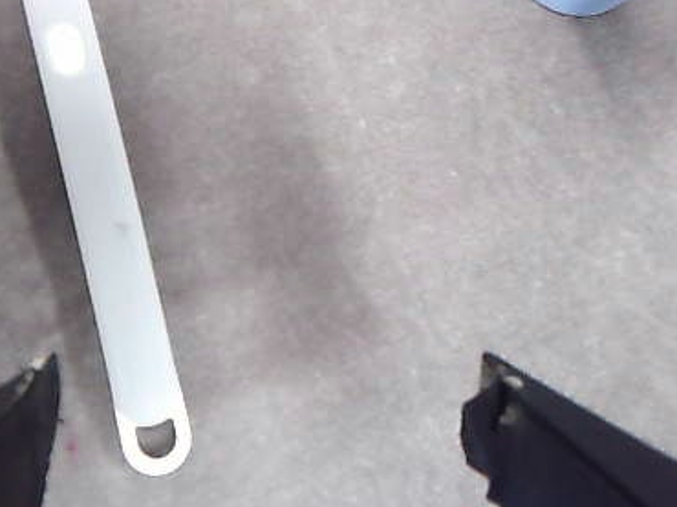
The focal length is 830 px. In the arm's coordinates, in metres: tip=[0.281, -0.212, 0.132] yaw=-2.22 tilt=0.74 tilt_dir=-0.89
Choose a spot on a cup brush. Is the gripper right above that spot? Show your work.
Cup brush: pixel (94, 187)
Where the gripper would land: (182, 470)
Gap right in the picture ≈ -0.030 m
Gap up in the picture ≈ 0.075 m
Picture right, in the arm's axes = (cos(yaw), sin(yaw)) = (cos(-2.22), sin(-2.22)) = (-0.605, -0.797)
Picture up, in the arm's axes = (-sin(yaw), cos(yaw)) = (0.797, -0.605)
Move = gap right × picture right + gap up × picture up = -0.030 × (-0.605, -0.797) + 0.075 × (0.797, -0.605) = (0.078, -0.021) m
New position = tip + move = (0.281, -0.212) + (0.078, -0.021) = (0.359, -0.233) m
Length of the move = √(0.078² + (-0.021)²) = 0.081 m
Lined up (within 0.02 m)? 0.081 ≥ 0.02, so no
